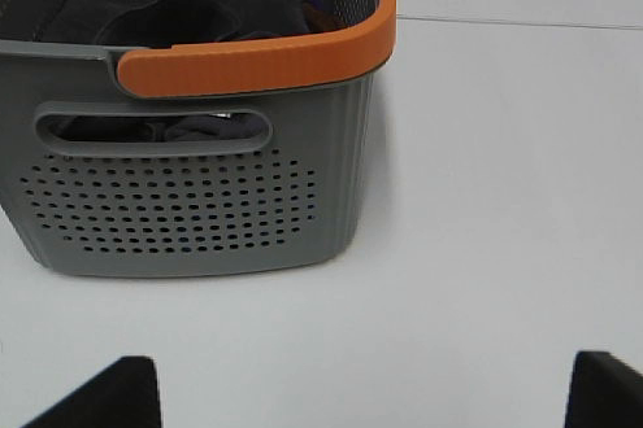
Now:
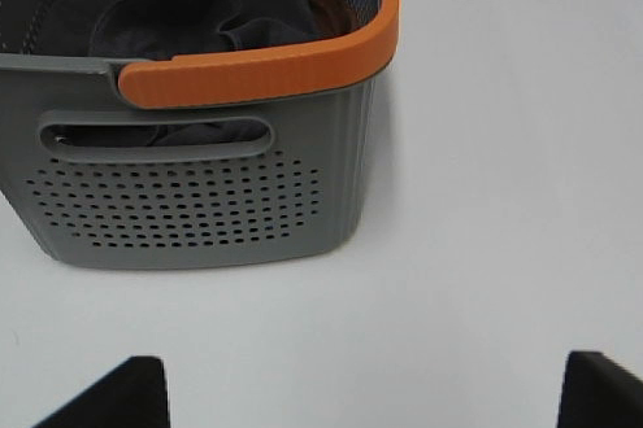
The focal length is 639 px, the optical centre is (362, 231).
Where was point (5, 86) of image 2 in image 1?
[3, 74]
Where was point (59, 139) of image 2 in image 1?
[55, 133]
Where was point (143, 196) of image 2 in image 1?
[137, 196]
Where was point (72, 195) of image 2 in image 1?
[65, 194]
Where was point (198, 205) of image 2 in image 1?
[193, 206]
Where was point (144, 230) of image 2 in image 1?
[137, 233]
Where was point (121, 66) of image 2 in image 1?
[120, 54]
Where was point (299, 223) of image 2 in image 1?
[295, 229]
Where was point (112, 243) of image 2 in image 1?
[104, 247]
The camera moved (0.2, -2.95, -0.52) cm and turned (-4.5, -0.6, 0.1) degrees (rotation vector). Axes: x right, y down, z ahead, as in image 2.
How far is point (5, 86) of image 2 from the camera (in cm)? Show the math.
In image 1: (3, 74)
Lens distortion: small
Corrected for the turn = (3, 74) rotated by (4.5, 0.6, -0.1) degrees = (3, 21)
Shift in y = 21 − 86 = -65 px
Pixels from centre = 21 − 231 = -210 px
Depth = (focal length × move down − pixels from centre × move ahead) / shift = (639 × (-2.95) − (-210) × (-0.52)) / (-65) = (-1885.05 − 109.2) / (-65) = -1994.25 / (-65) = 30.7 cm
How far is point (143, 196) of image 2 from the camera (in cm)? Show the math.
In image 1: (137, 196)
Lens distortion: small
Corrected for the turn = (137, 196) rotated by (4.5, 0.6, -0.1) degrees = (143, 146)
Shift in y = 146 − 196 = -50 px
Pixels from centre = 146 − 231 = -85 px
Depth = (focal length × move down − pixels from centre × move ahead) / shift = (639 × (-2.95) − (-85) × (-0.52)) / (-50) = (-1885.05 − 44.2) / (-50) = -1929.25 / (-50) = 38.6 cm
